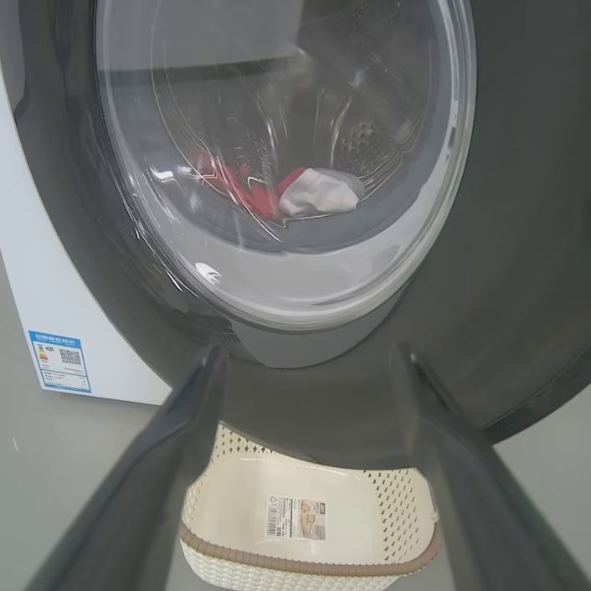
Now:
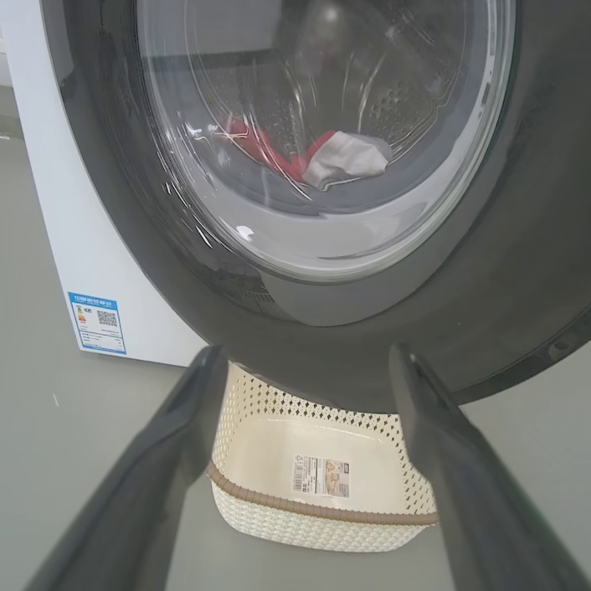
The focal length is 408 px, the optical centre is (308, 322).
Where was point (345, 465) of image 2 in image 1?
[321, 505]
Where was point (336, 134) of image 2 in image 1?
[307, 171]
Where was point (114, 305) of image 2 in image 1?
[77, 343]
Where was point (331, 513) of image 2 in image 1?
[304, 567]
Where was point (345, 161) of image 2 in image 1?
[316, 198]
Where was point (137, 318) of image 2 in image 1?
[102, 357]
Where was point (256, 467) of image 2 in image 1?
[228, 511]
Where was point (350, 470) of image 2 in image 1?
[326, 510]
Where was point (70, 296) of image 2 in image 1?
[31, 335]
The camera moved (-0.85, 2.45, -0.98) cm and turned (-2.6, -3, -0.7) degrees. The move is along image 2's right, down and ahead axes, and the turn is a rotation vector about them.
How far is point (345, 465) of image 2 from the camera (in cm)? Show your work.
Same point in image 1: (321, 505)
Lens distortion: small
With the camera's turn undone = (321, 505) rotated by (2.6, 3, 0.7) degrees = (340, 484)
Disparity in y = 484 - 465 = 19 px
Pixels from centre = 484 - 322 = 162 px
Depth = (focal length · move down - pixels from centre · move ahead) / disparity = (408 · 2.45 - 162 · (-0.98)) / 19 = (999.6 - (-158.76)) / 19 = 1158.36 / 19 = 61.0 cm
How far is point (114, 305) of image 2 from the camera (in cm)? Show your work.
Same point in image 1: (77, 343)
Lens distortion: small
With the camera's turn undone = (77, 343) rotated by (2.6, 3, 0.7) degrees = (105, 322)
Disparity in y = 322 - 305 = 17 px
Pixels from centre = 322 - 322 = 0 px
Depth = (focal length · move down - pixels from centre · move ahead) / disparity = (408 · 2.45 - 0 · (-0.98)) / 17 = (999.6 - 0) / 17 = 999.6 / 17 = 58.8 cm
